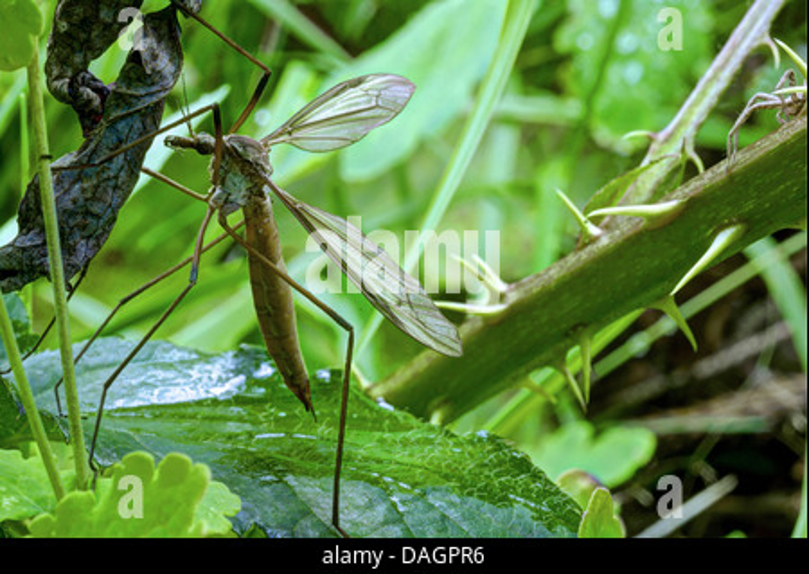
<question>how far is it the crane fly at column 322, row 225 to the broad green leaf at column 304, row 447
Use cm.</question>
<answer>2 centimetres.</answer>
